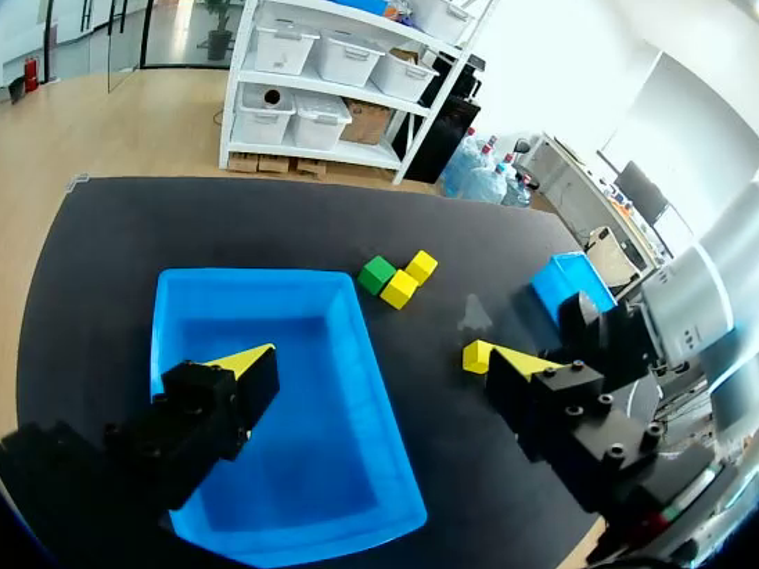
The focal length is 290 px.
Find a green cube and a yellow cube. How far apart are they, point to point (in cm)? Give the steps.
Green cube: at (378, 272), depth ≈ 33.9 cm
Yellow cube: at (400, 287), depth ≈ 33.5 cm
Difference in the image plane ≈ 3.1 cm
Depth difference = 33.9 - 33.5 = 0.4 cm
Total distance = √(difference in the image plane² + depth difference²) = √(3.1² + 0.4²) = 3.1 cm
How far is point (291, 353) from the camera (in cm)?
25.7
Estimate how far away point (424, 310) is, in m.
0.363
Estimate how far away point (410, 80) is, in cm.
138.8
